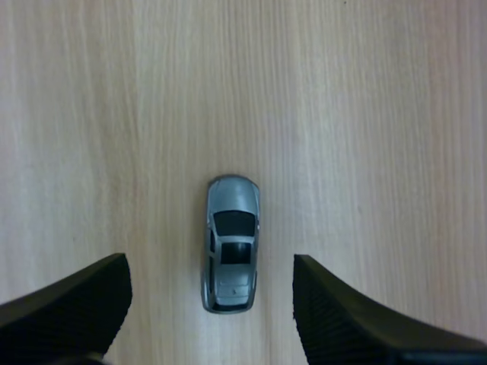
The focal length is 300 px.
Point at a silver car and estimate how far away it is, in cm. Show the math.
Position in the image: (231, 243)
Endpoints: (226, 313), (236, 175)
Apparent size = √((236 - 226)² + (313 - 175)²) = 138 px
Real size ≈ 6.4 cm
Distance = focal length × real size / apparent size = 300 × 6.4 / 138 = 13.9 cm
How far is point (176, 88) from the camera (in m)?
0.150
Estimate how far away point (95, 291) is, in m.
0.091
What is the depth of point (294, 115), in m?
0.161
